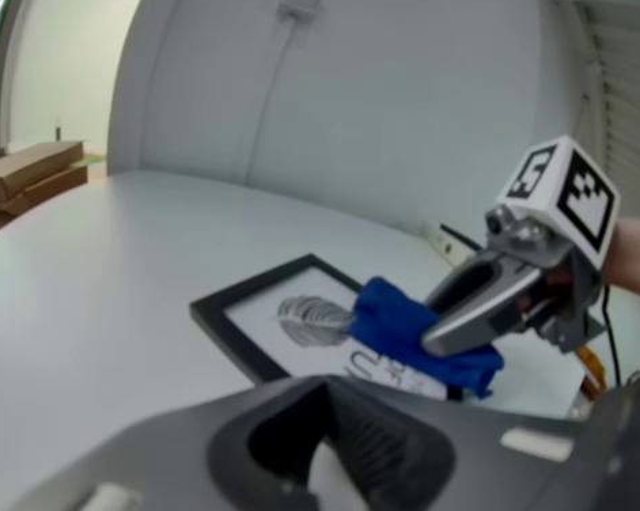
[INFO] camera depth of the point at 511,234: 5 inches
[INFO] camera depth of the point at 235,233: 10 inches
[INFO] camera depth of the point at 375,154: 22 inches
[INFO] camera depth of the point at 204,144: 18 inches
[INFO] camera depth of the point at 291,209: 17 inches
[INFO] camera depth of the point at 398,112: 20 inches
